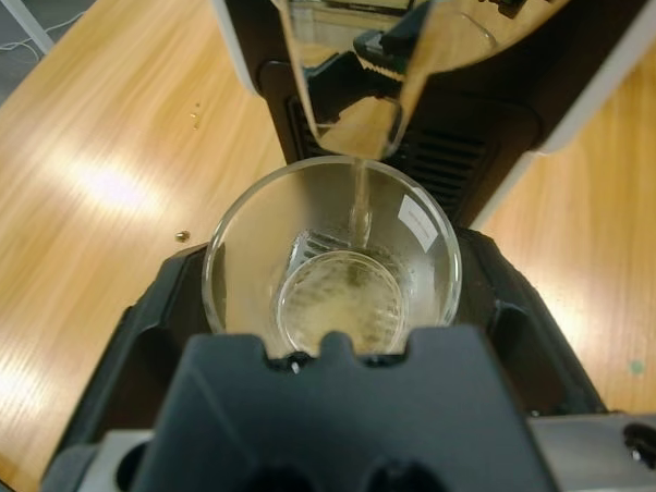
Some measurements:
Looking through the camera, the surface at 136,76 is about 29 centimeters away.
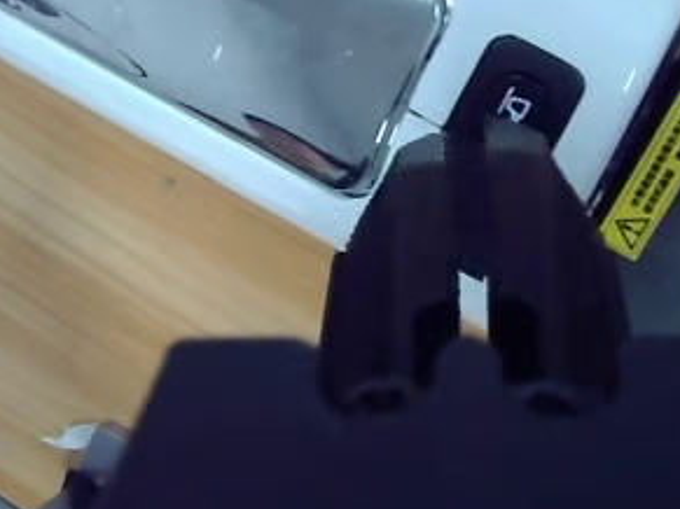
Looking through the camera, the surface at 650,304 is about 18 centimeters away.
